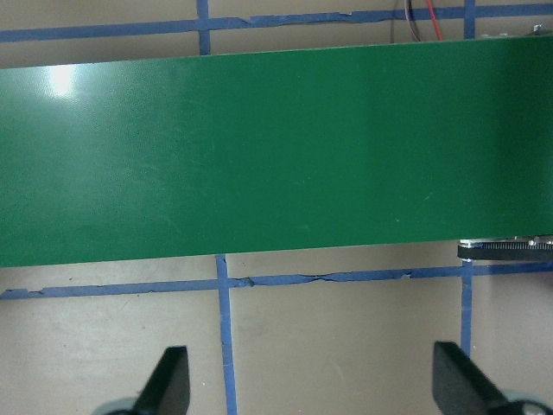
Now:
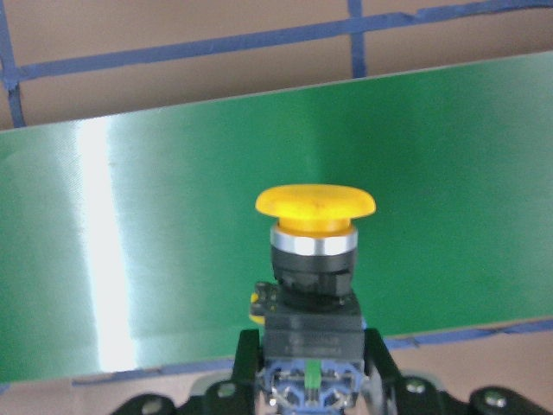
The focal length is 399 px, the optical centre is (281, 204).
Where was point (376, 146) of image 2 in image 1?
[183, 108]
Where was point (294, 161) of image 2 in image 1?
[122, 114]
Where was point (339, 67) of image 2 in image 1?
[189, 55]
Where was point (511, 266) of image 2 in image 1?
[284, 207]
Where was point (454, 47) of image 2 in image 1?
[279, 46]
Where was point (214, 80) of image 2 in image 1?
[92, 58]
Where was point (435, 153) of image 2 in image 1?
[227, 117]
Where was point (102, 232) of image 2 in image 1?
out of view
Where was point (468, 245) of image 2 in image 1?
[252, 189]
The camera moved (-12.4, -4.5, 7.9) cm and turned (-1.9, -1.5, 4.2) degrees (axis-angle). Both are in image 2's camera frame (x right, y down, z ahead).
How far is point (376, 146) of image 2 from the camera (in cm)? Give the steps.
Same point in image 1: (183, 108)
Lens distortion: small
Corrected for the turn = (183, 108) rotated by (1.9, 1.5, -4.2) degrees = (186, 102)
Shift in x = 186 - 376 = -190 px
Pixels from centre = 186 - 281 = -95 px
Depth = (focal length × move right - pixels from centre × move ahead) / shift = (399 × (-12.4) - (-95) × 7.9) / (-190) = (-4947.6 - (-750.5)) / (-190) = -4197.1 / (-190) = 22.1 cm
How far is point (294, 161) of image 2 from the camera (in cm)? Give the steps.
Same point in image 1: (122, 114)
Lens distortion: small
Corrected for the turn = (122, 114) rotated by (1.9, 1.5, -4.2) degrees = (126, 113)
Shift in x = 126 - 294 = -168 px
Pixels from centre = 126 - 281 = -155 px
Depth = (focal length × move right - pixels from centre × move ahead) / shift = (399 × (-12.4) - (-155) × 7.9) / (-168) = (-4947.6 - (-1224.5)) / (-168) = -3723.1 / (-168) = 22.2 cm
